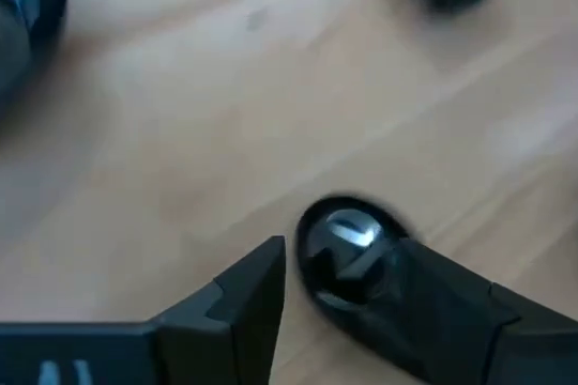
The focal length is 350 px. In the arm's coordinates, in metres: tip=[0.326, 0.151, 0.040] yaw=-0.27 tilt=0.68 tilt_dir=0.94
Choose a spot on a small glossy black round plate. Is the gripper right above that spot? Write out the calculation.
Small glossy black round plate: pixel (340, 251)
Spot straight below the gripper: (329, 261)
Error right in the image ≈ 0.004 m
Error up in the image ≈ 0.003 m
Image right, in the arm's axes = (cos(yaw), sin(yaw)) = (cos(-0.27), sin(-0.27)) = (0.964, -0.267)
Image up, in the arm's axes = (-sin(yaw), cos(yaw)) = (0.267, 0.964)
Move = error right × image right + error up × image up = 0.004 × (0.964, -0.267) + 0.003 × (0.267, 0.964) = (0.005, 0.002) m
Goal = tip + move = (0.326, 0.151) + (0.005, 0.002) = (0.331, 0.153) m
Length of the move = √(0.005² + 0.002²) = 0.005 m
Lined up (within 0.02 m)? 0.005 < 0.02, so yes
